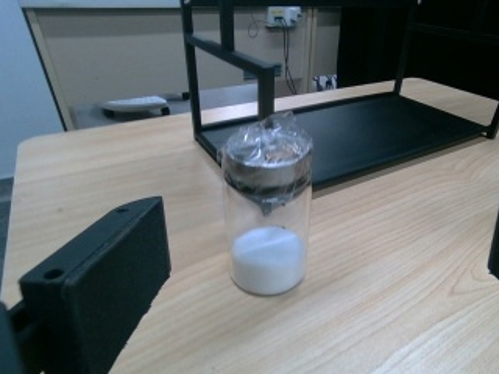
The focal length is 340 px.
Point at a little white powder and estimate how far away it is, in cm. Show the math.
Position in the image: (270, 248)
Endpoints: (233, 260), (303, 260)
Size in the image = 303 - 233 = 70 px
Actual size: about 5.1 cm
Depth = focal length * actual size / size in the image = 340 * 5.1 / 70 = 24.8 cm
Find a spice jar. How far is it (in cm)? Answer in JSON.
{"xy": [267, 151], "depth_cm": 22.2}
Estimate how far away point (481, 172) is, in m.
0.429
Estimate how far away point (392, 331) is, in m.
0.223
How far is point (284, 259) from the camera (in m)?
0.239
